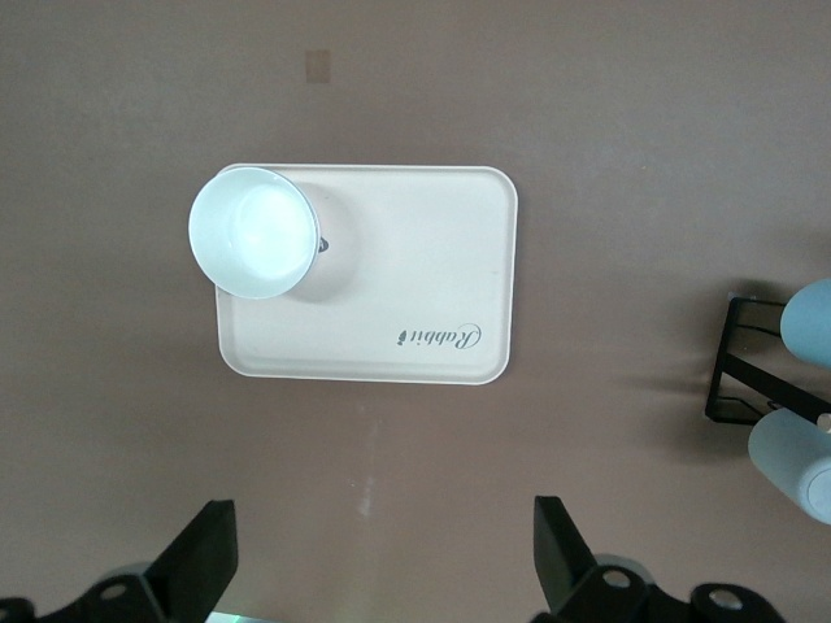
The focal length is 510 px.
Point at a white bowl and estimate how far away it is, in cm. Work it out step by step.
Pixel: (253, 232)
Opposite edges: (208, 277), (296, 188)
Size in the image = √((296 - 208)² + (277 - 188)²) = 125 px
Real size ≈ 11.7 cm
Depth = focal length × real size / size in the image = 510 × 11.7 / 125 = 47.7 cm
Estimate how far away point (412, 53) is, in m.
0.473
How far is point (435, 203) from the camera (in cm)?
50.0
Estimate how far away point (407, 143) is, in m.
0.491
